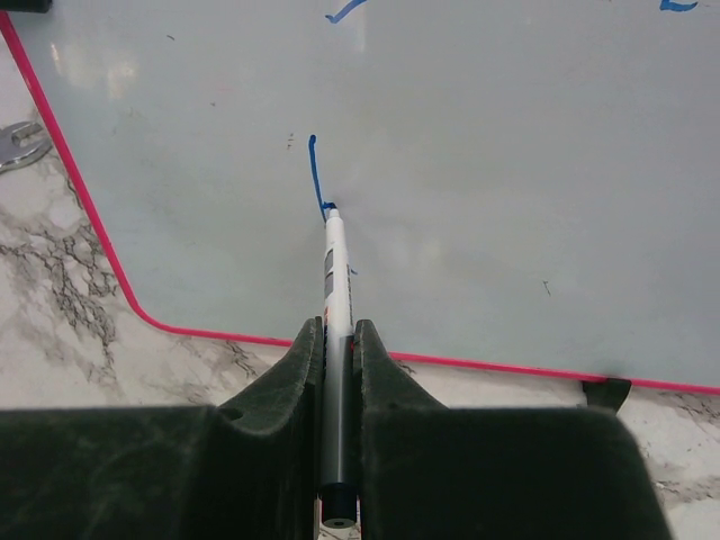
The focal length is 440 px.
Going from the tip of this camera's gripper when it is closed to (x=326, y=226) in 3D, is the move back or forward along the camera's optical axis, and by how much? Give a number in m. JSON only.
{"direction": "forward", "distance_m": 0.040}

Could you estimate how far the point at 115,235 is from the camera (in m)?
0.23

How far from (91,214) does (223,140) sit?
89 millimetres

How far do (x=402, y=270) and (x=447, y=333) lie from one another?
54 mm

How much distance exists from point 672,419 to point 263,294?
10.23 inches

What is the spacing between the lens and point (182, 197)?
0.689 ft

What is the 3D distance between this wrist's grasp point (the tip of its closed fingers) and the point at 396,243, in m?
0.08

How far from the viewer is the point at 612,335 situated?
0.783ft

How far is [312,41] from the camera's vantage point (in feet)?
0.52

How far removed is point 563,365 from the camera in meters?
0.26

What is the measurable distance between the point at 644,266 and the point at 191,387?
10.48 inches

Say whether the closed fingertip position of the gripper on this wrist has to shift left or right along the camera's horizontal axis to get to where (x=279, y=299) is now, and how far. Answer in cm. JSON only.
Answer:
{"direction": "left", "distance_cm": 4.2}

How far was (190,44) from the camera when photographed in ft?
0.54

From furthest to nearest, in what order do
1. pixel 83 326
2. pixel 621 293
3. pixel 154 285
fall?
pixel 83 326, pixel 154 285, pixel 621 293

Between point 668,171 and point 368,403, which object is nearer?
point 368,403

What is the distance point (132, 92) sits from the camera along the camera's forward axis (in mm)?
179

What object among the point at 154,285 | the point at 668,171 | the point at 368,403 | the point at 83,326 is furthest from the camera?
the point at 83,326

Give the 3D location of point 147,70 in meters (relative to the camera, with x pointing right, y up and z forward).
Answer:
(-0.085, 0.080, 0.172)

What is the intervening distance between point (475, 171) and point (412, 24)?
0.06 metres

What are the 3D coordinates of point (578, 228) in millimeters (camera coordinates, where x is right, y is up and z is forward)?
(97, 20, 197)

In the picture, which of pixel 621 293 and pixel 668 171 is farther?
pixel 621 293

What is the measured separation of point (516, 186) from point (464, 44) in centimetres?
6.2

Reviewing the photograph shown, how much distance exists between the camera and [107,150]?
197mm

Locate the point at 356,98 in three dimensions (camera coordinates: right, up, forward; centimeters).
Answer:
(-0.3, 6.8, 17.1)

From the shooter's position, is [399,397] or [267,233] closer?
[399,397]

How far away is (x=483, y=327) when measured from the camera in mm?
247

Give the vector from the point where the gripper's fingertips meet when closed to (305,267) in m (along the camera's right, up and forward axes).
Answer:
(-0.025, 0.023, 0.083)
